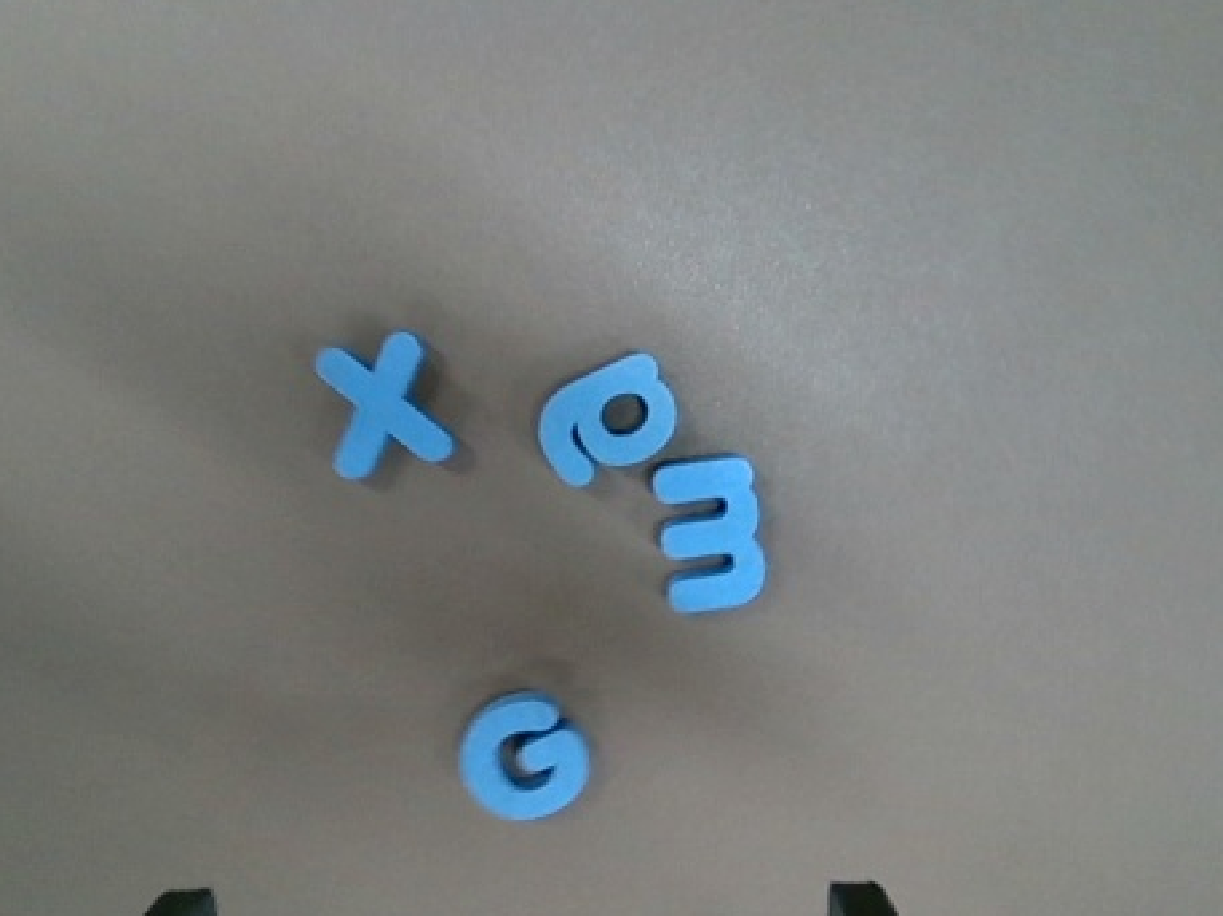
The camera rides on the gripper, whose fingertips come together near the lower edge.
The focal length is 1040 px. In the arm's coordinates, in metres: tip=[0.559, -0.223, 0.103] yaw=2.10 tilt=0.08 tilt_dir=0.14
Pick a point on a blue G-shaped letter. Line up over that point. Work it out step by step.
Blue G-shaped letter: pixel (520, 759)
Going straight down, the gripper lands at: (560, 681)
Gap right in the image ≈ -0.010 m
Gap up in the image ≈ -0.019 m
Image right, in the arm's axes = (cos(yaw), sin(yaw)) = (cos(2.10), sin(2.10)) = (-0.505, 0.863)
Image up, in the arm's axes = (-sin(yaw), cos(yaw)) = (-0.863, -0.505)
Move = gap right × image right + gap up × image up = -0.010 × (-0.505, 0.863) + (-0.019) × (-0.863, -0.505) = (0.021, 0.001) m
New position = tip + move = (0.559, -0.223) + (0.021, 0.001) = (0.580, -0.222) m
Length of the move = √(0.021² + 0.001²) = 0.021 m
Lined up before moving (within 0.02 m)? 0.021 ≥ 0.02, so no
